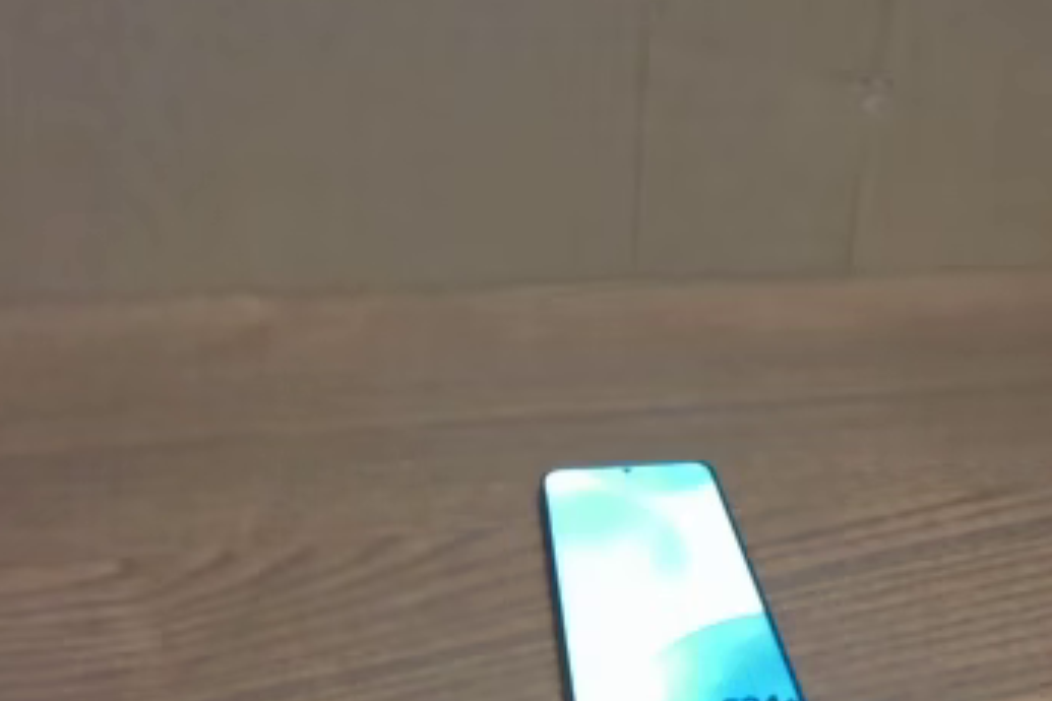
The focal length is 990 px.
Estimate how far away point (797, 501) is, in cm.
42.7
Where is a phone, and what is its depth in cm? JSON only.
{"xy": [687, 696], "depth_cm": 31.6}
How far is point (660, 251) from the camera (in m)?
0.626
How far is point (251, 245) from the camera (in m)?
0.570
